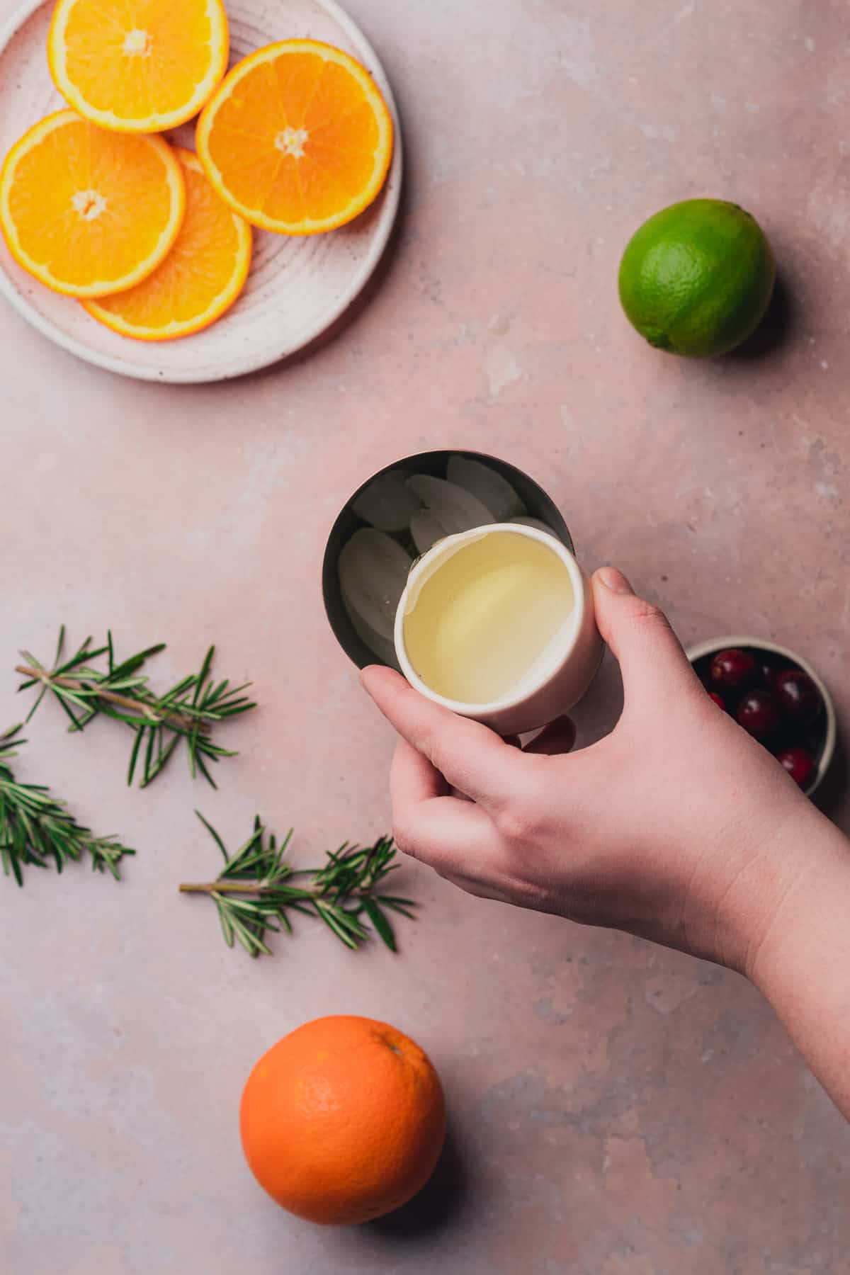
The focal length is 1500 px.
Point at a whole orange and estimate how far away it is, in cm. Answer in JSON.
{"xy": [342, 1121], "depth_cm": 53.8}
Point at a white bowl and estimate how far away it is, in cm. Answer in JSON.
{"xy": [799, 663], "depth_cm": 55.9}
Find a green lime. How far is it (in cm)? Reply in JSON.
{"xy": [698, 277], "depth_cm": 54.2}
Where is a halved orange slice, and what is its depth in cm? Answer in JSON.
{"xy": [297, 137], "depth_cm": 57.0}
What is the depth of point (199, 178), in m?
0.590
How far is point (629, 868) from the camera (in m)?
0.446
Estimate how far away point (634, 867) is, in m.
0.446
